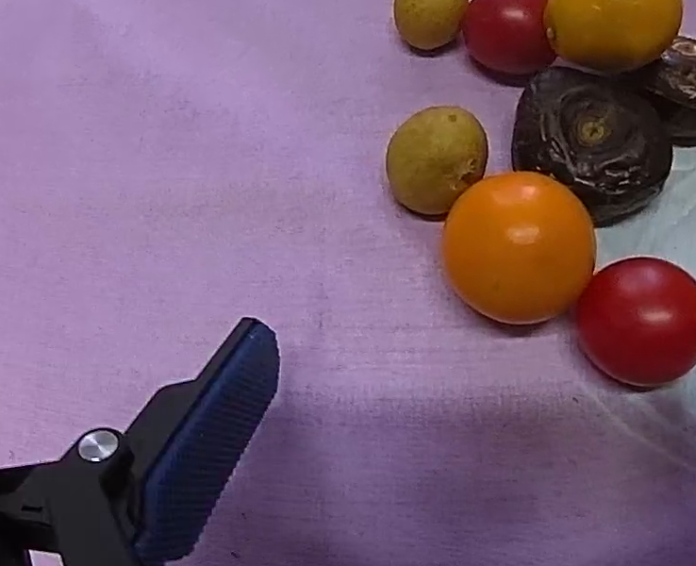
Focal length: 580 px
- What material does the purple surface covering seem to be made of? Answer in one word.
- Fabric
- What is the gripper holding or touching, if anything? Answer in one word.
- Nothing
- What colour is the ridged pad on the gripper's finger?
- The ridged pad is dark blue.
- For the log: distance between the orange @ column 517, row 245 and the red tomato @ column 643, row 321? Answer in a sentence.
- Between the orange @ column 517, row 245 and the red tomato @ column 643, row 321, the distance is 32 mm.
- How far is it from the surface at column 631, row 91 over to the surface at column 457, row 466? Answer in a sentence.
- Between the surface at column 631, row 91 and the surface at column 457, row 466, the distance is 113 mm.
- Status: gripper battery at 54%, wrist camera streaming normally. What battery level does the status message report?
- The gripper battery is at 54%.
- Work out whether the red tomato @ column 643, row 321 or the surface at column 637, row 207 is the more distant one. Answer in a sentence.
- From the camera's viewpoint, the farther of the red tomato @ column 643, row 321 and the surface at column 637, row 207 is the surface at column 637, row 207.
